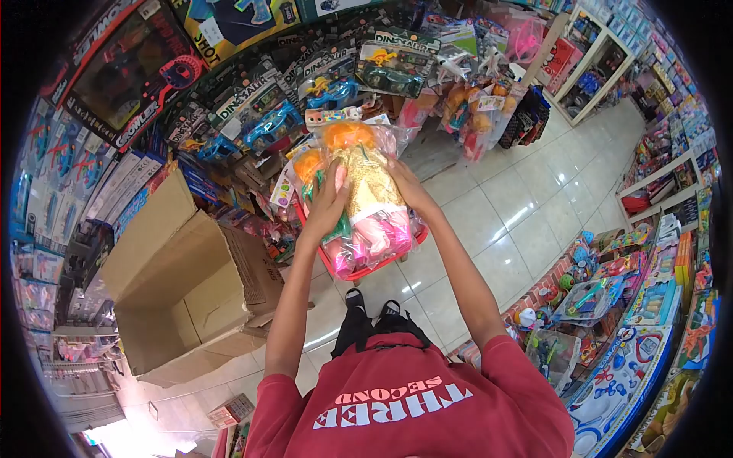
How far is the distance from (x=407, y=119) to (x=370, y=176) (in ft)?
2.579

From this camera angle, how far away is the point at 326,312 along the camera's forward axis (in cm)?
145.3

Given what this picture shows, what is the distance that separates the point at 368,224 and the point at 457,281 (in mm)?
192

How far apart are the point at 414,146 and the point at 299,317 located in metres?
1.479

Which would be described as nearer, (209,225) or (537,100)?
(209,225)

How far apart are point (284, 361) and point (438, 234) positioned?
1.172 ft

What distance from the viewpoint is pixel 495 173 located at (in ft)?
4.826

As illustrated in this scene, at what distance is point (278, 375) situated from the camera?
289 millimetres

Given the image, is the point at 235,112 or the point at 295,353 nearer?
the point at 295,353

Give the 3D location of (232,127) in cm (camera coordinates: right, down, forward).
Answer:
(-32.5, -25.8, 44.6)

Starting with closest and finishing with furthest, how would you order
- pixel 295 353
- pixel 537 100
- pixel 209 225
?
pixel 295 353 < pixel 209 225 < pixel 537 100

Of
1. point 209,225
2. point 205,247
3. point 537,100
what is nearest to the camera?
point 209,225

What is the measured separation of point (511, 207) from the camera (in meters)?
1.476

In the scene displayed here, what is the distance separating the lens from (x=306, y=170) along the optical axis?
511 mm

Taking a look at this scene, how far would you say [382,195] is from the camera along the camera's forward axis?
42.7 cm

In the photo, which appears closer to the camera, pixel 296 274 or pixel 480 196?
pixel 296 274

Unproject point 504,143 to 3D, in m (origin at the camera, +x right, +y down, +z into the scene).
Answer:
(0.928, -0.635, 1.329)

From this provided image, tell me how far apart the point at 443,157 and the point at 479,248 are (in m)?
0.658

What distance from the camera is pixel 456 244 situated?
1.297ft

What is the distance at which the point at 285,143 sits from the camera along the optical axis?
1.105 metres

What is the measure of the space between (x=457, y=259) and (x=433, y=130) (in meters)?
1.430

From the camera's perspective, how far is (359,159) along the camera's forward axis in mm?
438

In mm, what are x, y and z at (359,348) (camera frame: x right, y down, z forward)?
(-20, 242, 465)
